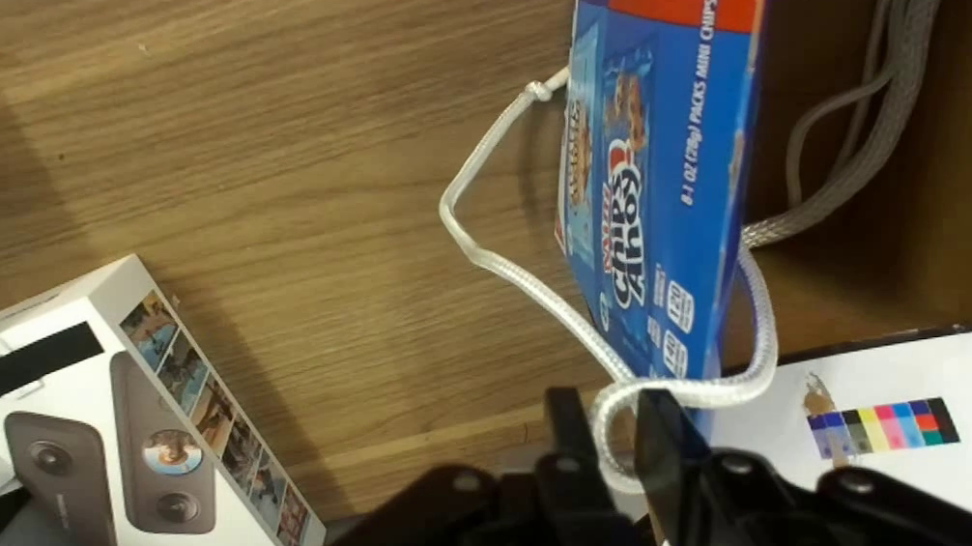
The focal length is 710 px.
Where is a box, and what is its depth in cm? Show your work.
Position in the image: (69, 395)
Edge pixels: (32, 498), (215, 371)
Apparent size = sqrt((215 - 32)^2 + (498 - 371)^2) = 223 px
Real size: about 12.6 cm
Depth = focal length * real size / apparent size = 710 * 12.6 / 223 = 40.1 cm
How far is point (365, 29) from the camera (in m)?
0.35
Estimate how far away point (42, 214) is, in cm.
39.3
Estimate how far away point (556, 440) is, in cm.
14.2
